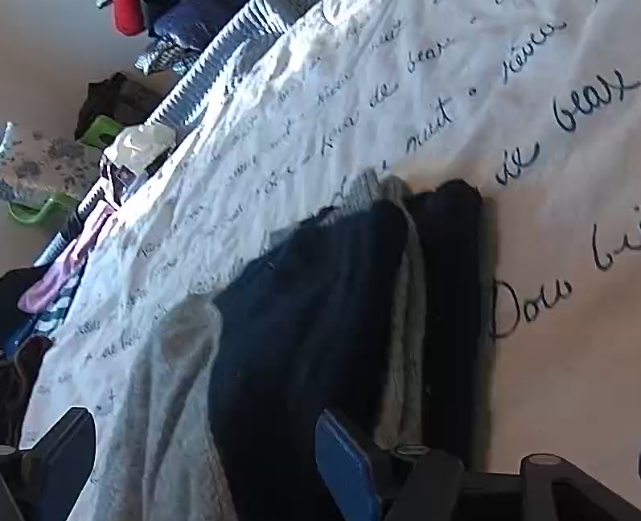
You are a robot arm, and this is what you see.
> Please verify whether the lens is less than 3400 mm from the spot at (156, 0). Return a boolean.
true
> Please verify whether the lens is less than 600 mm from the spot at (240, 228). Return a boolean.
true
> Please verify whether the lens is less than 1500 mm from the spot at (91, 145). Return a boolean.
false
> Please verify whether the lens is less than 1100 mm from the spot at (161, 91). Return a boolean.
false
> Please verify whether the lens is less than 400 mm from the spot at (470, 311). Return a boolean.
true
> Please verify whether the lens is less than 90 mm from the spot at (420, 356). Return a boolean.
false
